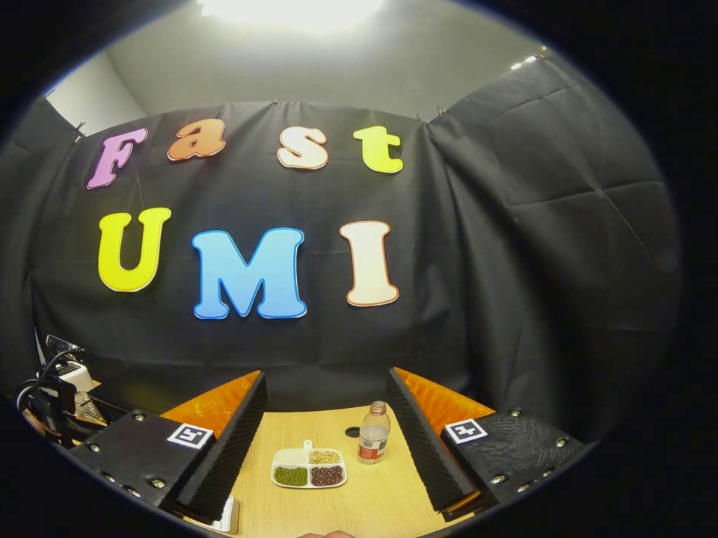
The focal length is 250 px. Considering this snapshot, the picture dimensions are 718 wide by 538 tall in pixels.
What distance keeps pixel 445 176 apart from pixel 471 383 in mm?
890

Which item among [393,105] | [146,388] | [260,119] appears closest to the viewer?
[146,388]

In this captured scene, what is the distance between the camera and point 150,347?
488mm

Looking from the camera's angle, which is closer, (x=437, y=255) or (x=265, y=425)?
(x=265, y=425)

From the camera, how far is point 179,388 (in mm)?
503

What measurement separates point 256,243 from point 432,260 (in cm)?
58.3

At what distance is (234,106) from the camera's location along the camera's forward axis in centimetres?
64.0

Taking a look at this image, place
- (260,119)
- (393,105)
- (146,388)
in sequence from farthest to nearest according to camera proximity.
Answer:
(393,105)
(260,119)
(146,388)

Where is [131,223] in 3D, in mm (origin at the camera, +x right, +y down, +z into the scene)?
(-709, -178, 484)

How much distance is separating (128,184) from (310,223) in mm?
692

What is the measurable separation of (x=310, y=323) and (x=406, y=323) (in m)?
0.31

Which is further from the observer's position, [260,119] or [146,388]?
[260,119]

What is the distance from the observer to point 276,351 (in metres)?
0.63

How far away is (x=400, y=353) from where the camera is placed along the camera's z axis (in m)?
0.73

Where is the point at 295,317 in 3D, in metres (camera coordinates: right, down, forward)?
(-0.183, 0.160, 0.665)

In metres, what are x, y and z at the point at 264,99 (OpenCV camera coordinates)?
(-0.362, -0.839, 0.719)

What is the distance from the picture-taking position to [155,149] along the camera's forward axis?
510 millimetres

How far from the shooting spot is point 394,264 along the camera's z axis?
77.1 centimetres

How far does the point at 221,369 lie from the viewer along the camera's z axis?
0.57m

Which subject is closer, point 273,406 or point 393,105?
point 273,406

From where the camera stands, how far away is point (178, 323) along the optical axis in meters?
0.54

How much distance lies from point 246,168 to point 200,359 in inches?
27.88

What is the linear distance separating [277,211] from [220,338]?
472mm
